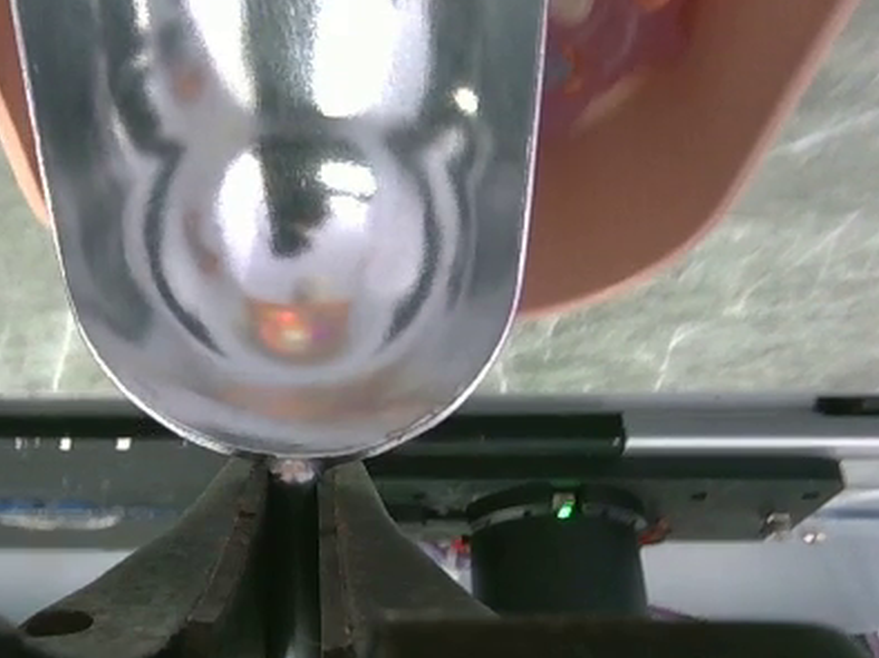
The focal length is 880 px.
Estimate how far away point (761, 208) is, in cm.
19.3
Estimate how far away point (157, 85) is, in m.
0.094
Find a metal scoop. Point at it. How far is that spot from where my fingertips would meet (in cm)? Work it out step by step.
Where the fingertips would meet: at (297, 461), depth ≈ 14.9 cm
Metal scoop: at (279, 21), depth ≈ 8.8 cm
Forward = object depth - fingertip depth = 8.8 - 14.9 = -6.1 cm
Right of the fingertips ≈ 0.0 cm
Down from the fingertips ≈ -5.2 cm
Total distance = √(forward² + right² + down²) = √((-6.1)² + 0.0² + (-5.2)²) = 8.0 cm
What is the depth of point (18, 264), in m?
0.215
